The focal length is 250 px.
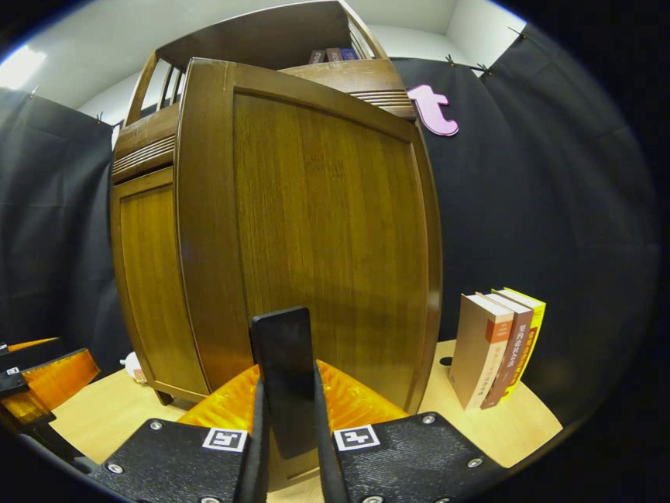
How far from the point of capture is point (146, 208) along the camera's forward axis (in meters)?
0.331

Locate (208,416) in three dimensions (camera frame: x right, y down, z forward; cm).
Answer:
(-4.9, 8.1, 7.4)

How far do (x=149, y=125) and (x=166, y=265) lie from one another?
31.7 cm

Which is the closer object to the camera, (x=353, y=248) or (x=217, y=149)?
(x=217, y=149)

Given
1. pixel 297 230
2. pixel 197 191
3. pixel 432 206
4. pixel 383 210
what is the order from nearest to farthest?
pixel 197 191 → pixel 297 230 → pixel 383 210 → pixel 432 206

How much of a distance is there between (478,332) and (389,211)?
0.366m

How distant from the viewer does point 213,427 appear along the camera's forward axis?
0.219 ft

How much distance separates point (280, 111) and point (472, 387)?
23.27 inches

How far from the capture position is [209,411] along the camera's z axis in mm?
77

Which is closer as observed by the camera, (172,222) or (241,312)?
(241,312)

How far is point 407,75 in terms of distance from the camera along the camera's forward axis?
758mm

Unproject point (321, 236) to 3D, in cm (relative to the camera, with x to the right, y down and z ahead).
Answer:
(-1.1, -1.3, 19.4)

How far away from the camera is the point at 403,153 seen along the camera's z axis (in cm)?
26.9

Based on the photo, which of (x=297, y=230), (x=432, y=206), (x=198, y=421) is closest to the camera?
(x=198, y=421)

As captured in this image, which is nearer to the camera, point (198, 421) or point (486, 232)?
point (198, 421)

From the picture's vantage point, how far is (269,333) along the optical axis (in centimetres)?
12.4

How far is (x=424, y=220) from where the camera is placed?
11.44 inches

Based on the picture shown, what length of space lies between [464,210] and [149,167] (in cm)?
89.6

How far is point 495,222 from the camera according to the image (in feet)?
2.502

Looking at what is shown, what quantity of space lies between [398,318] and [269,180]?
0.212 meters

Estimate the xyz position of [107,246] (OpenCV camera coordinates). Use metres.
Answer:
(-0.992, -0.023, 0.755)

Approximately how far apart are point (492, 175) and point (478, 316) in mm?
642

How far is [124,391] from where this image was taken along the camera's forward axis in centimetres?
39.8
